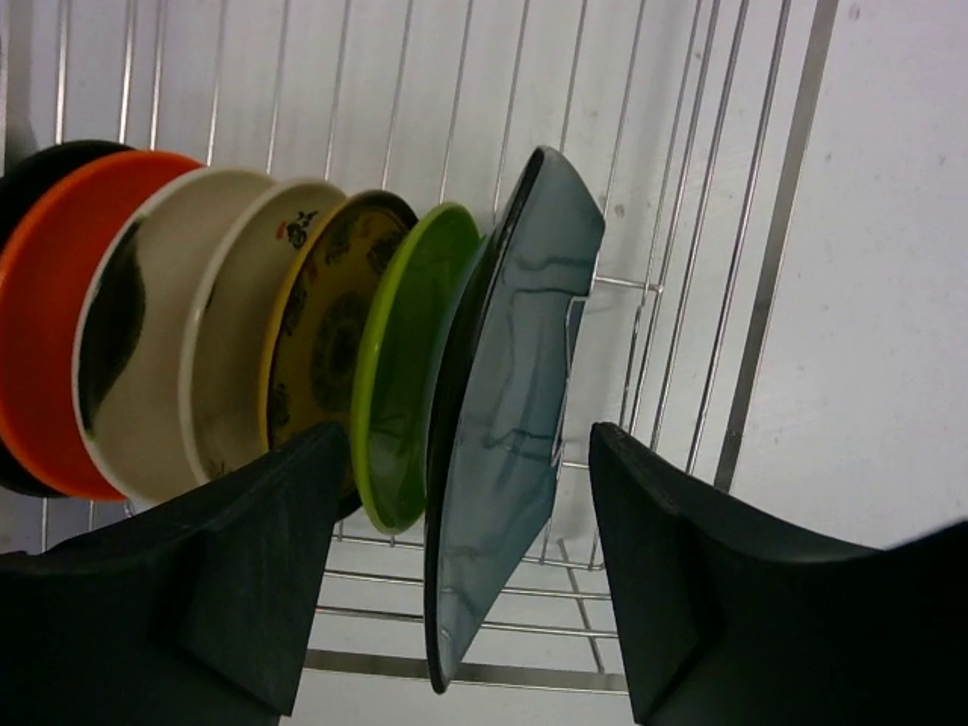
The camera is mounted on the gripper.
Want the dish rack at (764,303) closer to the image centre? Push it from which side, right or left?
Answer:
right
With the gripper at the image centre, which of its sides is less likely to bump the dish rack at (764,303), right or left?
Answer:
left
